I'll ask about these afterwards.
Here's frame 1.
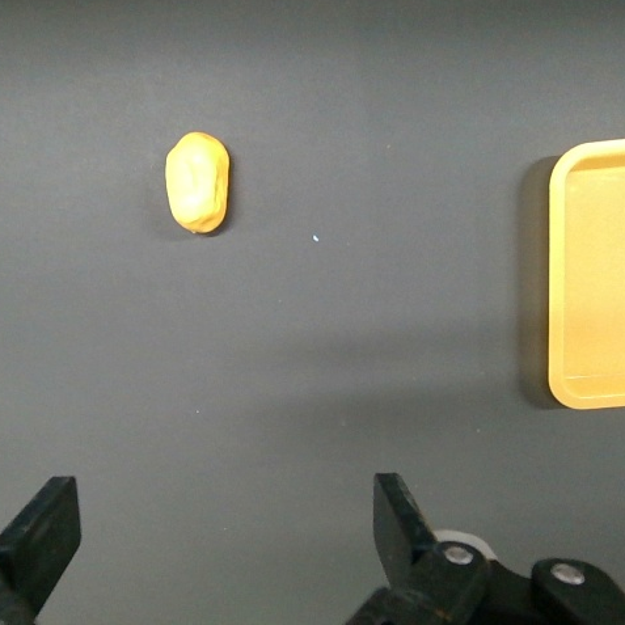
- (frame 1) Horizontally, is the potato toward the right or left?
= left
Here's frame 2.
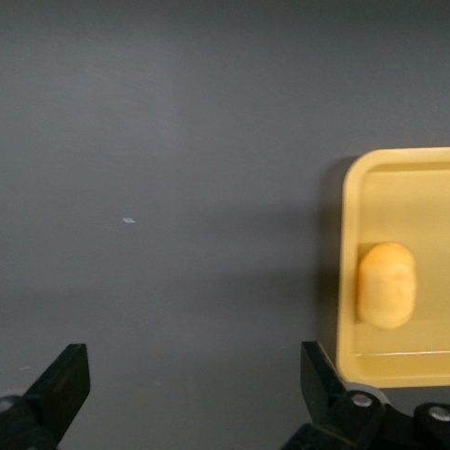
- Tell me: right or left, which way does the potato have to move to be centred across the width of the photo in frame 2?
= left
